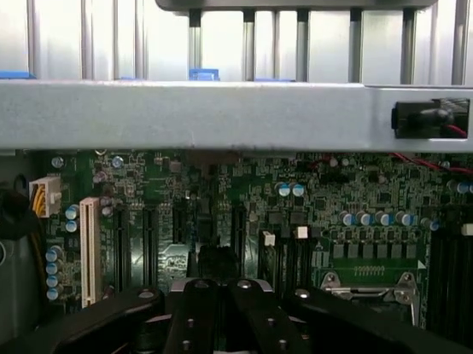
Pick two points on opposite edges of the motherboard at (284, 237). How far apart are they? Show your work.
Real span: about 27.2 cm
Edge pixels: (46, 233), (430, 240)
Span in pixels = sqrt((430 - 46)^2 + (240 - 233)^2) = 384 px
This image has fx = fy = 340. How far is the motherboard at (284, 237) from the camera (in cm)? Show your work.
Distance from the camera = focal length * real span / span in pixels = 340 * 27.2 / 384 = 24.1 cm
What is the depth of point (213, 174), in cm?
23.3
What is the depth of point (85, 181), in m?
0.232
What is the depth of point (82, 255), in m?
0.223
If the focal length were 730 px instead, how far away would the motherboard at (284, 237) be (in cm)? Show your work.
Distance from the camera = focal length * real span / span in pixels = 730 * 27.2 / 384 = 51.7 cm
